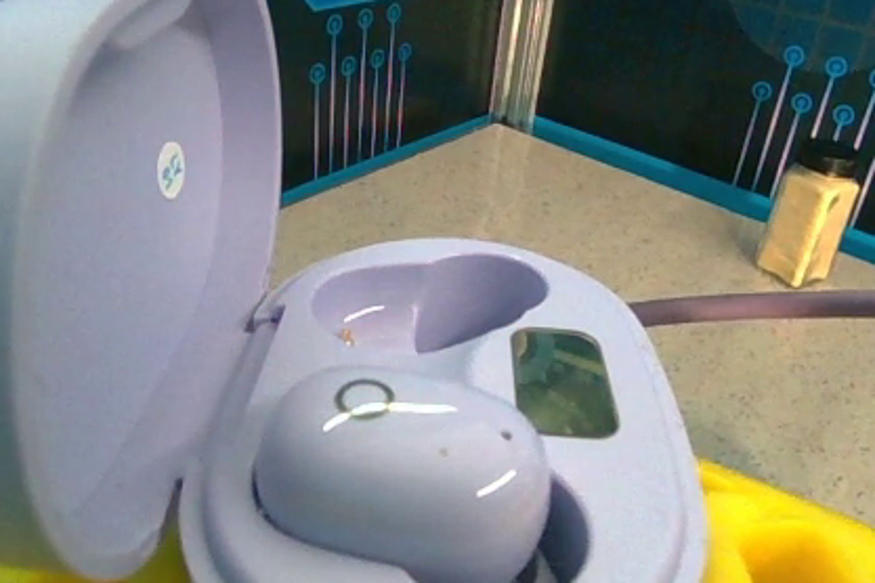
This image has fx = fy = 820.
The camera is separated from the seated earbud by 5 centimetres.
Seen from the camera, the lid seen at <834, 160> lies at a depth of 57 centimetres.
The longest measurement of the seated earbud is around 2 centimetres.
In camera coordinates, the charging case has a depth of 7 centimetres.
